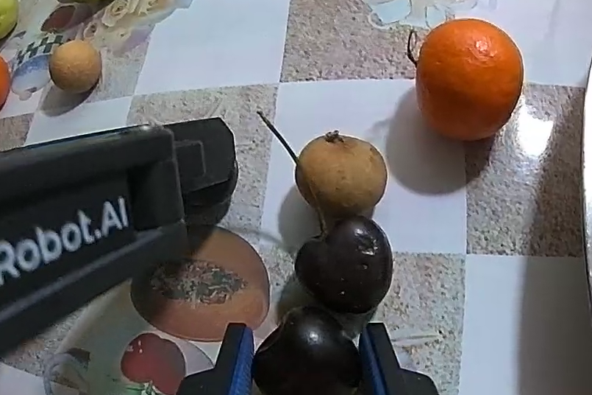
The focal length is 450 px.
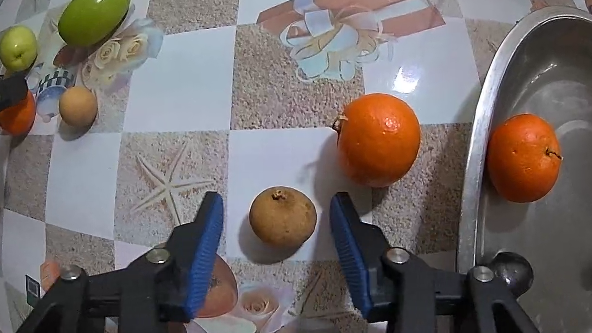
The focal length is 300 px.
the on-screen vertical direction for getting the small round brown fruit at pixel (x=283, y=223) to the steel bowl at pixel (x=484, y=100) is up
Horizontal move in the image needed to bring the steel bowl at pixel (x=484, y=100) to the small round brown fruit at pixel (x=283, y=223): left.
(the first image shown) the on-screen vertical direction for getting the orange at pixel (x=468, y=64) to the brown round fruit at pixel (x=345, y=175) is down
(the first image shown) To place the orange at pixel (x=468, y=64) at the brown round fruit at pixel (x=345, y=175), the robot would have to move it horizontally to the left in the image.
